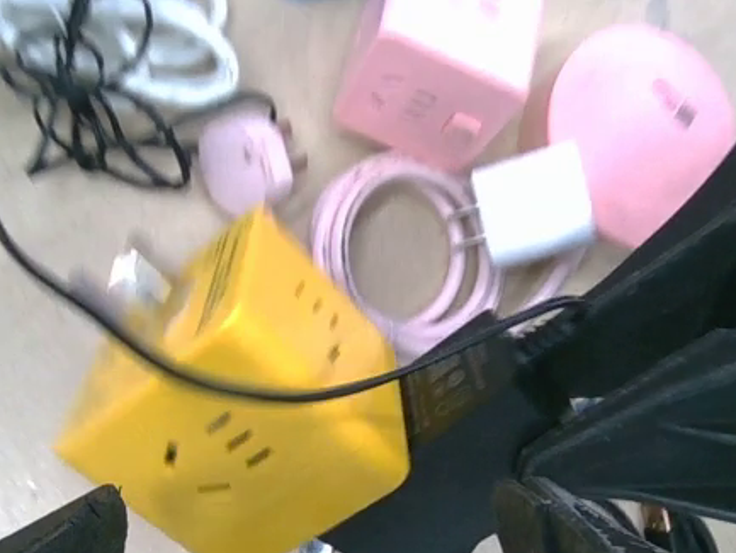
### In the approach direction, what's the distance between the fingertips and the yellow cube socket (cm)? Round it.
approximately 1 centimeter

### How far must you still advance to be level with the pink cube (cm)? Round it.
approximately 17 centimeters

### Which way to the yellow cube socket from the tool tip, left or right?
left

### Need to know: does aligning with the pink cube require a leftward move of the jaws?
no

